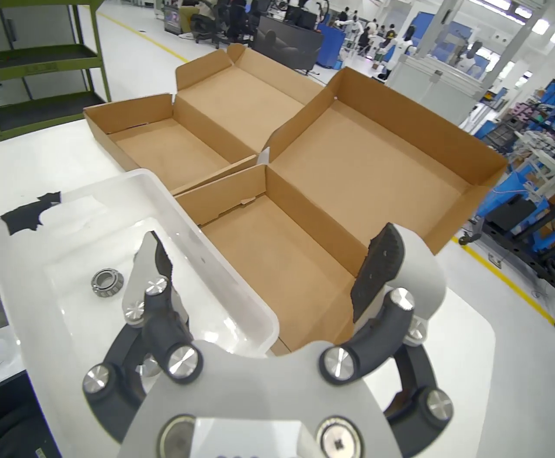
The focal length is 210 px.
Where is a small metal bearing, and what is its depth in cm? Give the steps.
Location: (106, 282)
Edge pixels: (107, 268), (107, 296)
Apparent size = 296 - 268 = 28 px
Physical size ≈ 3.8 cm
Distance = focal length × physical size / apparent size = 210 × 3.8 / 28 = 28.5 cm
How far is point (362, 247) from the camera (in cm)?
34.3
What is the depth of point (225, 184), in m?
0.377
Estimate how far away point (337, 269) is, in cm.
38.2
